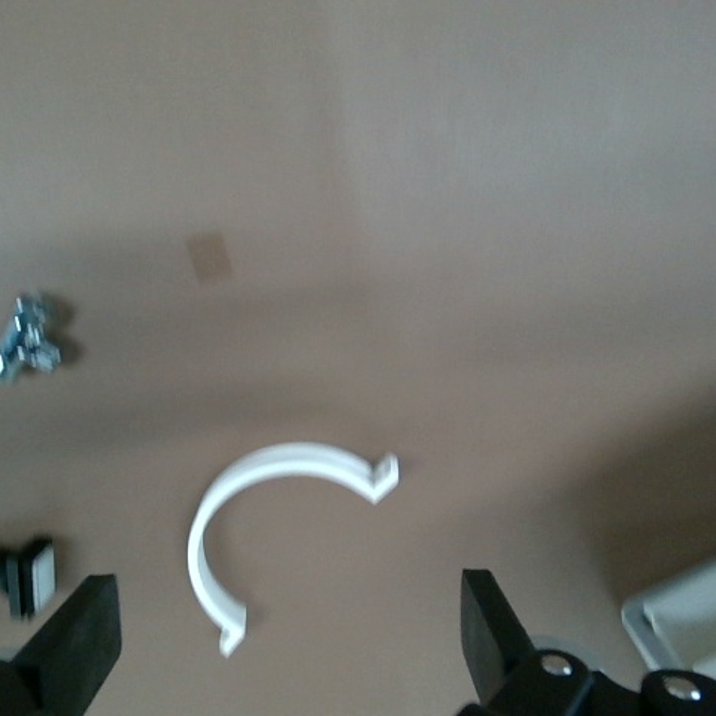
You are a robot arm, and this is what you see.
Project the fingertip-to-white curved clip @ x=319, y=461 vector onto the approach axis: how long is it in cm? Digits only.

24.2

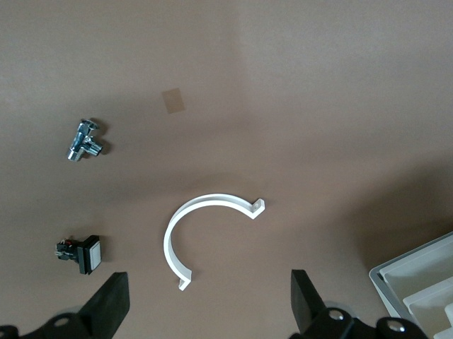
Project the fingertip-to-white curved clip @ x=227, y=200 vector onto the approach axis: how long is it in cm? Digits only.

23.8

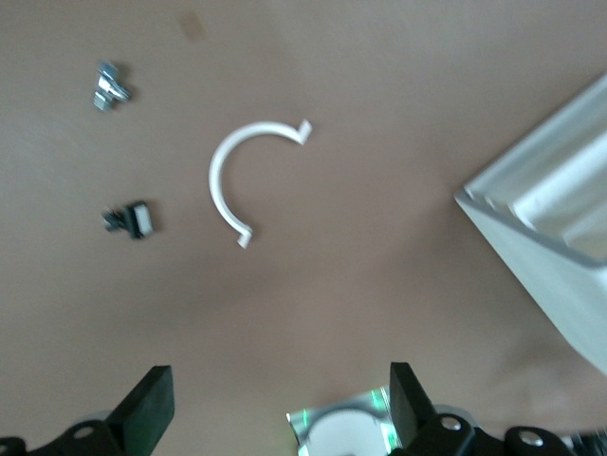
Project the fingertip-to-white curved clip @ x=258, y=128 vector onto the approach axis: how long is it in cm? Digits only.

34.9

